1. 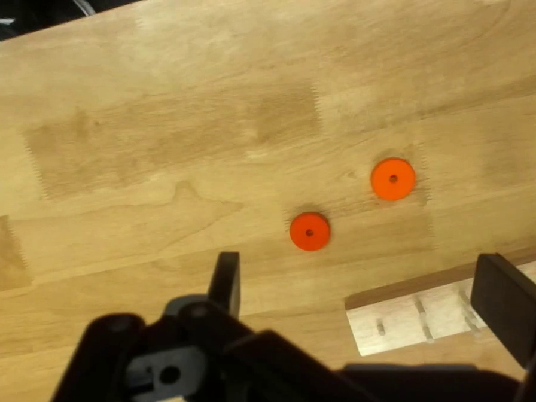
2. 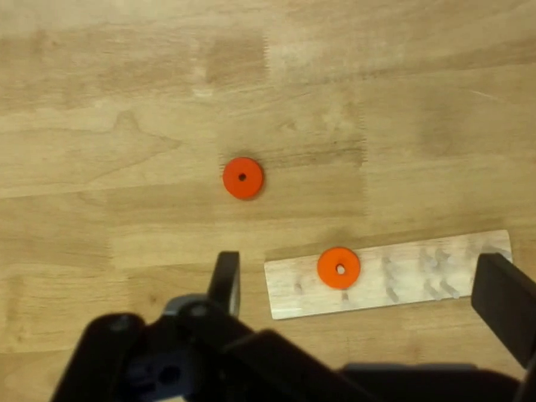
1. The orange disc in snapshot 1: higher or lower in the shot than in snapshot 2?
higher
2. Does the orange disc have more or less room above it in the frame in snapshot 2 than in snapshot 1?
more
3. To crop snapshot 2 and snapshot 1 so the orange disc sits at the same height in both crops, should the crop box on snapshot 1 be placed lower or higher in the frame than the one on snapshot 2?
higher
